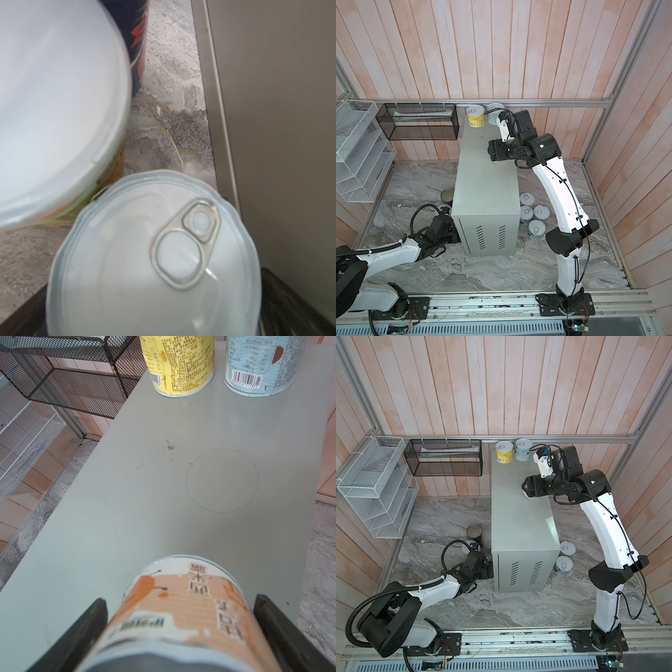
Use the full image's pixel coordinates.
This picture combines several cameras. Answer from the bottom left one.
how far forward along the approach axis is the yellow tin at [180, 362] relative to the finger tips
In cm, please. The yellow tin at [180, 362] is 15.5 centimetres ahead.
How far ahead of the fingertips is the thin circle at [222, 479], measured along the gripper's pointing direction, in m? 0.089 metres or so.
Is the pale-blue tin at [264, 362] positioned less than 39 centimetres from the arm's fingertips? yes
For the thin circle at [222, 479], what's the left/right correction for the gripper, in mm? It's 41 millimetres to the right.
